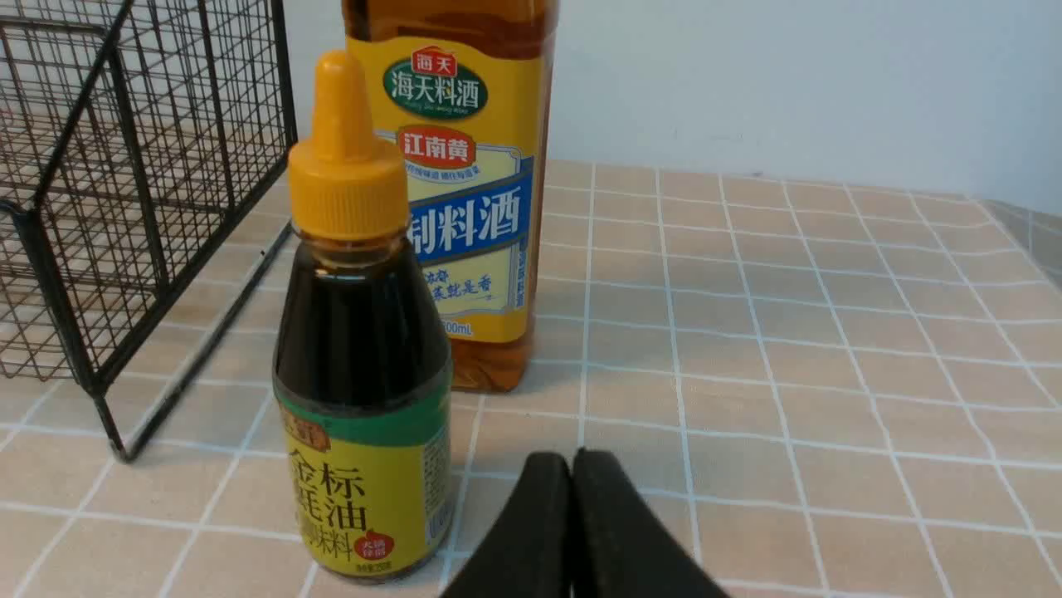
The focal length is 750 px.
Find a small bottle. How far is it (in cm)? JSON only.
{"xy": [366, 374], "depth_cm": 22.0}
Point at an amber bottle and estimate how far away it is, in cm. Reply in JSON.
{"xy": [465, 190], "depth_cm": 30.1}
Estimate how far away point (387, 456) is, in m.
0.237
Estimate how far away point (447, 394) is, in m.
0.249
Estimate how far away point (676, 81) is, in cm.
55.6
